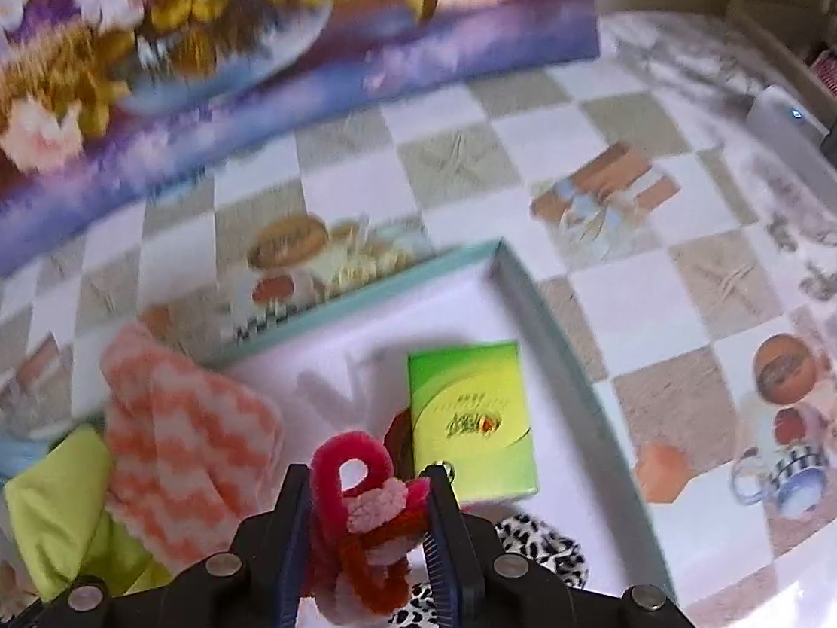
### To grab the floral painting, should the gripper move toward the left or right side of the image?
Left

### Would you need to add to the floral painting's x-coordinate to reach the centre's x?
Yes

